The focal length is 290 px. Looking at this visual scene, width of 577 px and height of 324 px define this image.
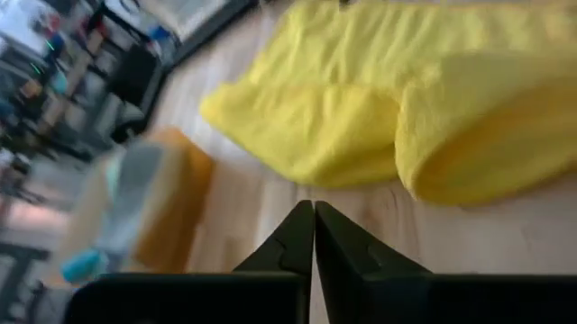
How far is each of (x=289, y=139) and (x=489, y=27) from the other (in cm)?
17.0

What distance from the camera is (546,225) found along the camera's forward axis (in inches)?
5.40

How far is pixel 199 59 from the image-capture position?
572 mm

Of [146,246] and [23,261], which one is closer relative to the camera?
[146,246]

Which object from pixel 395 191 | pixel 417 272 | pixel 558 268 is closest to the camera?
pixel 417 272

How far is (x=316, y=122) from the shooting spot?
252 mm

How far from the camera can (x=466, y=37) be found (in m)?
0.207

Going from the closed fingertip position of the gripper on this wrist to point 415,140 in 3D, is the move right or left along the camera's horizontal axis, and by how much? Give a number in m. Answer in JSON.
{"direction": "right", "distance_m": 0.053}

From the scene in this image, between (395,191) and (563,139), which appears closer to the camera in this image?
(563,139)

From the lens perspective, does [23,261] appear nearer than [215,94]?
No

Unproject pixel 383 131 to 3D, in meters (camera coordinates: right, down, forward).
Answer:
(0.065, -0.023, 0.204)

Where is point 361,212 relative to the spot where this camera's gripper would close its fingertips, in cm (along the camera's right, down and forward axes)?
(3.9, 1.5, 9.5)

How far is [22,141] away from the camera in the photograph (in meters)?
2.867

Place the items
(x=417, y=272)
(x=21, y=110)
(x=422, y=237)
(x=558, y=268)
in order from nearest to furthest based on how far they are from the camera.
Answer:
(x=417, y=272) < (x=558, y=268) < (x=422, y=237) < (x=21, y=110)

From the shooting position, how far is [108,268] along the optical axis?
0.296m

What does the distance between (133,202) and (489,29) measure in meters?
0.347

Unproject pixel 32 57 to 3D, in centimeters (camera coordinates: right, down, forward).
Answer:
(-265.6, -110.8, 297.8)

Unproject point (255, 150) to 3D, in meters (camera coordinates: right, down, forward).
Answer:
(-0.034, -0.014, 0.288)

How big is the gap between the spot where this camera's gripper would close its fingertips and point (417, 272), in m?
0.054

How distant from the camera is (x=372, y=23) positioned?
0.915ft

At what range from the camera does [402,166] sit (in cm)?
15.5

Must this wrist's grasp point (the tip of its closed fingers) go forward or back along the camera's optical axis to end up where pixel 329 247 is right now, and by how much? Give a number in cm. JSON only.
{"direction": "back", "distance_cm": 3.0}

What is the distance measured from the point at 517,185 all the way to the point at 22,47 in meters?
4.177

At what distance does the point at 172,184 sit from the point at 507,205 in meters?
0.287

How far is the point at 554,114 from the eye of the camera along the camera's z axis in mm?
143

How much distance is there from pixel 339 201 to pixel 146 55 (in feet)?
12.031

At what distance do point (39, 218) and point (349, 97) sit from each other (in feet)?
11.767
